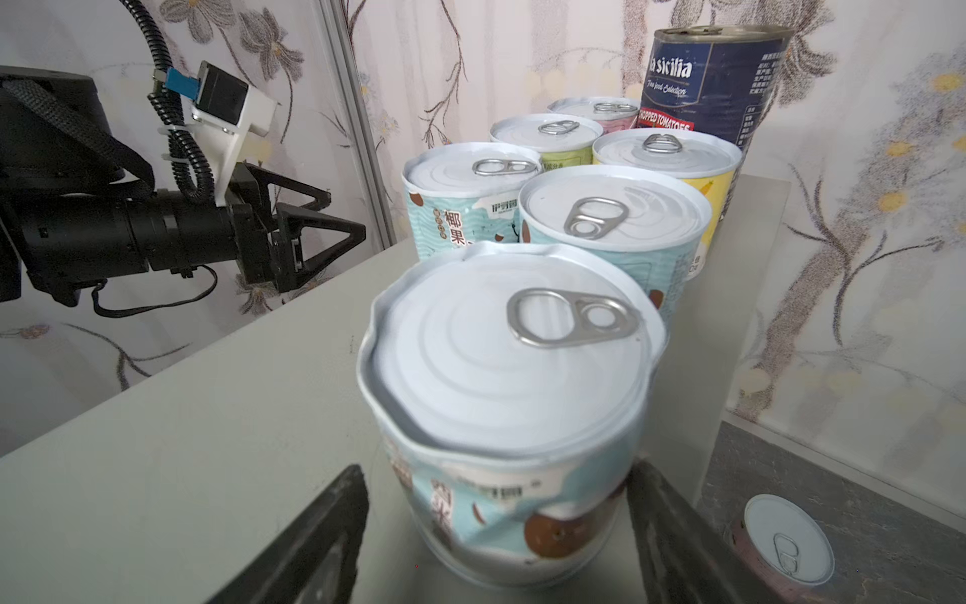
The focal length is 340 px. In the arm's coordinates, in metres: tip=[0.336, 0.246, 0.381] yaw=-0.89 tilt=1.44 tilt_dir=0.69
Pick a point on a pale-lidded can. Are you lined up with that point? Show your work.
Pale-lidded can: at (454, 174)
Going straight down, the gripper lands at: (492, 484)
Gap right in the picture ~ -0.018 m
Gap up in the picture ~ 0.128 m
Picture right, in the arm's axes = (cos(yaw), sin(yaw)) = (cos(-0.89), sin(-0.89)) = (0.629, -0.777)
Picture up, in the arm's axes = (-sin(yaw), cos(yaw)) = (0.777, 0.629)
Move = gap right * picture right + gap up * picture up = -0.018 * (0.629, -0.777) + 0.128 * (0.777, 0.629) = (0.088, 0.094) m
Goal = tip + move = (0.336, 0.246) + (0.088, 0.094) = (0.424, 0.340) m
Length of the move = sqrt(0.088**2 + 0.094**2) = 0.129 m
Lined up (within 0.02 m)? 0.129 >= 0.02, so no
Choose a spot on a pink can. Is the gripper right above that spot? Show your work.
Pink can: at (780, 542)
Going straight down, the gripper lands at: (492, 484)
Gap right in the picture ~ 0.277 m
Gap up in the picture ~ 0.097 m (as if seen from straight overhead; perspective puts the point's pixel below the landing spot)
Picture right, in the arm's axes = (cos(yaw), sin(yaw)) = (cos(-0.89), sin(-0.89)) = (0.629, -0.777)
Picture up, in the arm's axes = (-sin(yaw), cos(yaw)) = (0.777, 0.629)
Move = gap right * picture right + gap up * picture up = 0.277 * (0.629, -0.777) + 0.097 * (0.777, 0.629) = (0.250, -0.154) m
Goal = tip + move = (0.336, 0.246) + (0.250, -0.154) = (0.586, 0.092) m
Length of the move = sqrt(0.250**2 + (-0.154)**2) = 0.294 m
Lined up (within 0.02 m)? 0.294 >= 0.02, so no
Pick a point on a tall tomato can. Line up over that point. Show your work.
Tall tomato can: at (712, 66)
Going straight down, the gripper lands at: (492, 484)
Gap right in the picture ~ 0.128 m
Gap up in the picture ~ 0.173 m
Picture right, in the arm's axes = (cos(yaw), sin(yaw)) = (cos(-0.89), sin(-0.89)) = (0.629, -0.777)
Picture up, in the arm's axes = (-sin(yaw), cos(yaw)) = (0.777, 0.629)
Move = gap right * picture right + gap up * picture up = 0.128 * (0.629, -0.777) + 0.173 * (0.777, 0.629) = (0.215, 0.009) m
Goal = tip + move = (0.336, 0.246) + (0.215, 0.009) = (0.551, 0.255) m
Length of the move = sqrt(0.215**2 + 0.009**2) = 0.215 m
Lined up before the move (within 0.02 m)? 0.215 >= 0.02, so no
